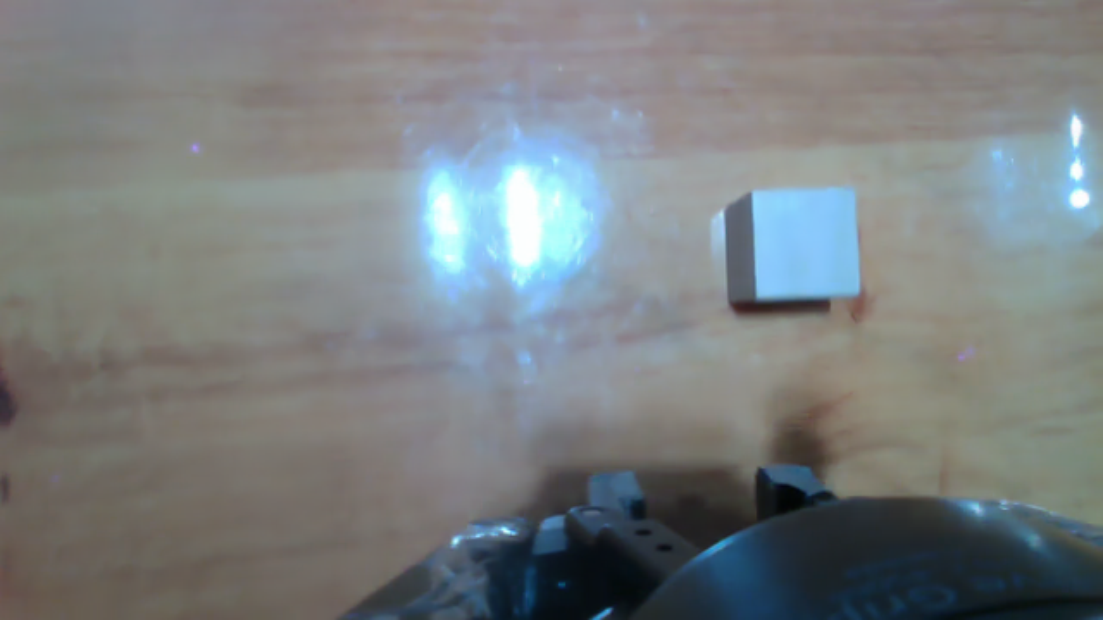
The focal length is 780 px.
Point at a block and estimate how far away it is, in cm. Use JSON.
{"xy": [790, 226], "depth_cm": 36.2}
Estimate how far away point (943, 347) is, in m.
0.41
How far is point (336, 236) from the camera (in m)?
0.40
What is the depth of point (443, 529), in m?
0.40
